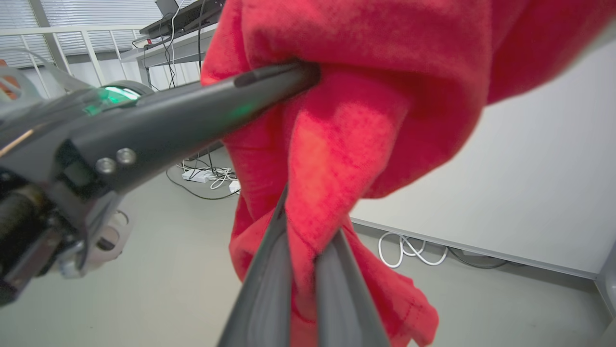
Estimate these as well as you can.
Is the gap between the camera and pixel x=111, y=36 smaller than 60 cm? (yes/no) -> no
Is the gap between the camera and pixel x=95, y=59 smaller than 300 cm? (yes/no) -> yes
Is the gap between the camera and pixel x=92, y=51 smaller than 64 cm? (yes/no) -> no
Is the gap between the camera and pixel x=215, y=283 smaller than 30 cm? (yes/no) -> no
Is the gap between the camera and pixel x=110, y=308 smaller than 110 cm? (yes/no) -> yes
